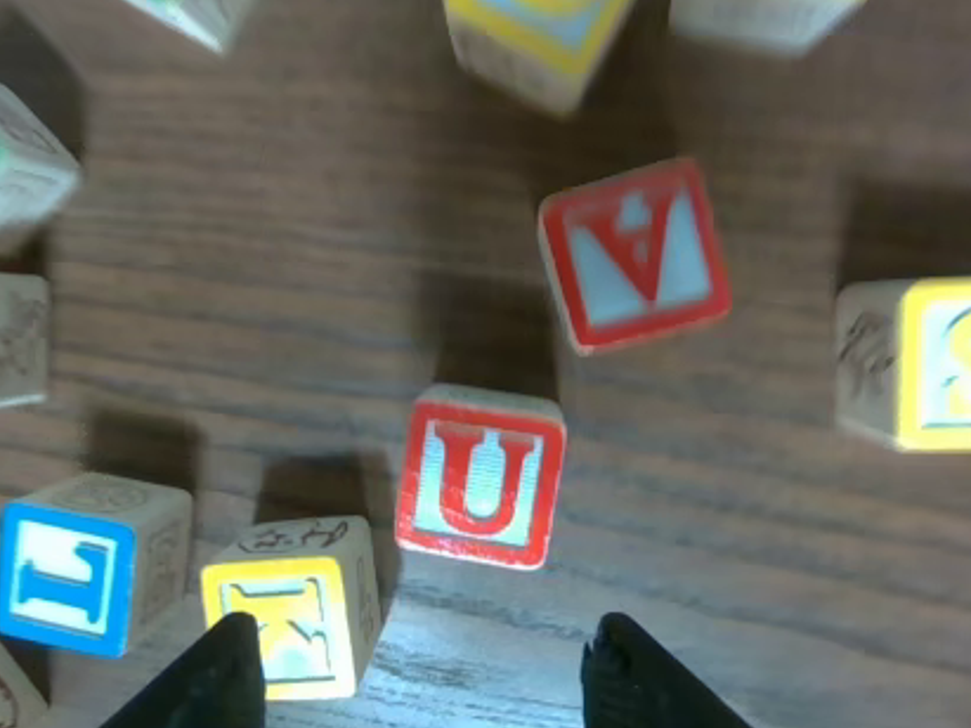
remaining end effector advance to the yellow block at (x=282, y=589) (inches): 2
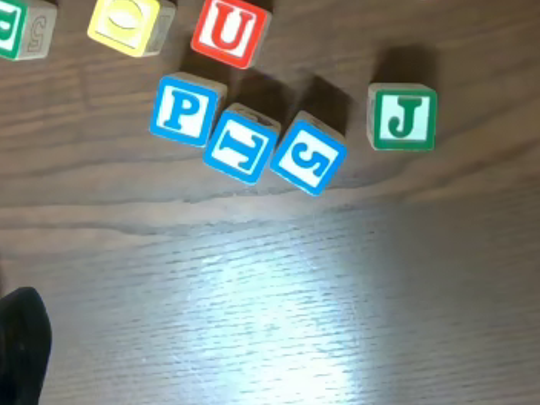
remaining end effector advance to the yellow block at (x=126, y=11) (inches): 7
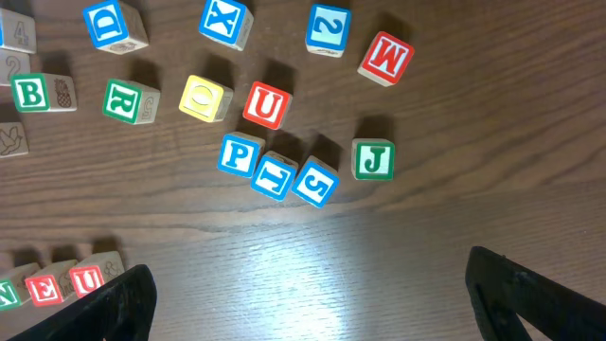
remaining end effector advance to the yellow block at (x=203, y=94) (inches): 7
